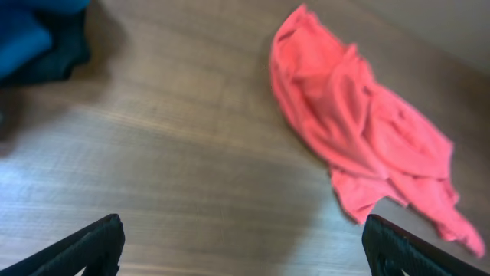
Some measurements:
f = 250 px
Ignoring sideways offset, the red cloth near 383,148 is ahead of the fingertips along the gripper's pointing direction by 27.8 centimeters.
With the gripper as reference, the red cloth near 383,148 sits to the right.
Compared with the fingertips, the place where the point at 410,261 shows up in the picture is lower.
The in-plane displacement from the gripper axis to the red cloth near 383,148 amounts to 22.2 centimeters to the right and 11.5 centimeters down.
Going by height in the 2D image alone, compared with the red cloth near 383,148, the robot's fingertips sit lower.
